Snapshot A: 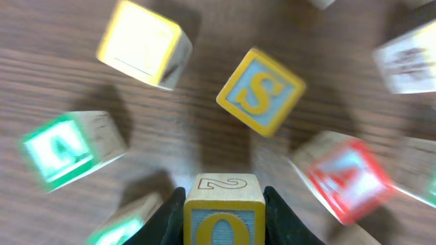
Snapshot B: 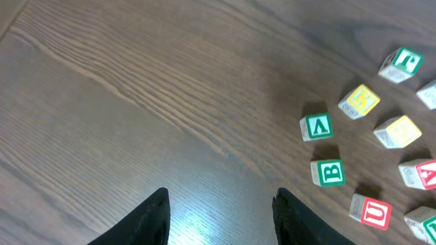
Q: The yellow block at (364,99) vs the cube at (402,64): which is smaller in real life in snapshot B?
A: yellow block
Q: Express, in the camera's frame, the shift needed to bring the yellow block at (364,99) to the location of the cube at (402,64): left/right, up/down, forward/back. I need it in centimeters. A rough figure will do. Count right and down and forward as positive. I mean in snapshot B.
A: 5, -5, 0
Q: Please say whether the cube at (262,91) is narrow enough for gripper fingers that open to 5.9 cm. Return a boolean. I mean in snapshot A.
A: true
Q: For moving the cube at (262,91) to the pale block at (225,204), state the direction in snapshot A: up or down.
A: down
